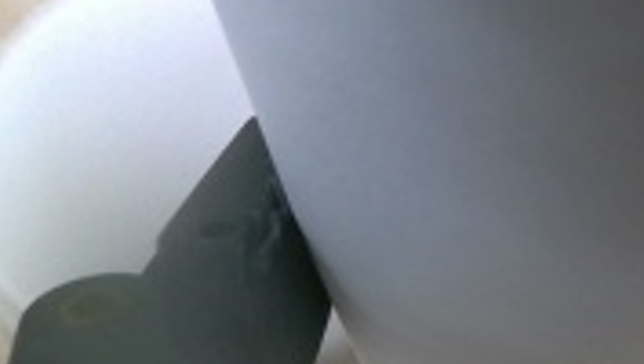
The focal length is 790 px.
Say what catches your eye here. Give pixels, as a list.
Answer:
- upright paper cup [616, 125]

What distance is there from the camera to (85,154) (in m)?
0.160

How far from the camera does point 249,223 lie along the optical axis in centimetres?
7.8

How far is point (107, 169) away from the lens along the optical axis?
158 millimetres

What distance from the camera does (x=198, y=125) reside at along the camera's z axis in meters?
0.163

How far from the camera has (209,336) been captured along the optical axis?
0.250 feet

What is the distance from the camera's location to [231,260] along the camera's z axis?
75 millimetres

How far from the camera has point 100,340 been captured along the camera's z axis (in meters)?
0.068
